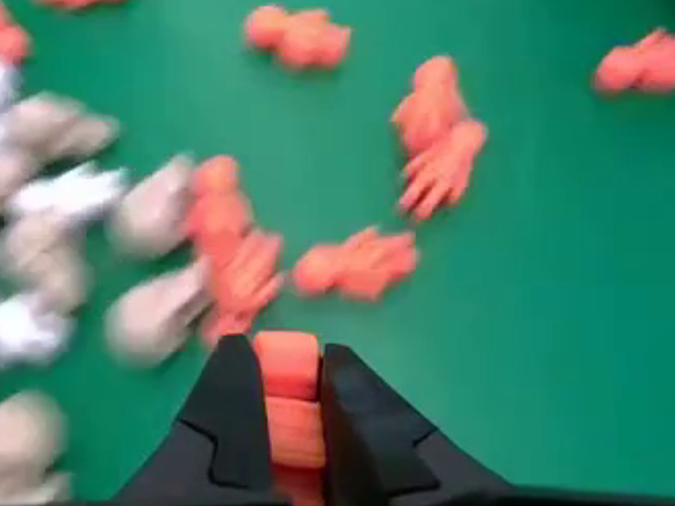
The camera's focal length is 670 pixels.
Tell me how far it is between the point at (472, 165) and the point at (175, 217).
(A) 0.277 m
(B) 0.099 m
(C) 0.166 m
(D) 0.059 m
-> (B) 0.099 m
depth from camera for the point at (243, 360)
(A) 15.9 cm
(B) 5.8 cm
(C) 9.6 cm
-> (C) 9.6 cm
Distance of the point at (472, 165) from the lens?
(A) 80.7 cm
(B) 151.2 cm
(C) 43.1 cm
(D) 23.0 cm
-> (D) 23.0 cm
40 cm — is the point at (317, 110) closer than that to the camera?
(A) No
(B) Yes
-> (B) Yes
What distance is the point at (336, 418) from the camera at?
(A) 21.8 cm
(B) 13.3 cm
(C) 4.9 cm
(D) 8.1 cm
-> (D) 8.1 cm
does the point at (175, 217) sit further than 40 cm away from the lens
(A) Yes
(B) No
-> (B) No
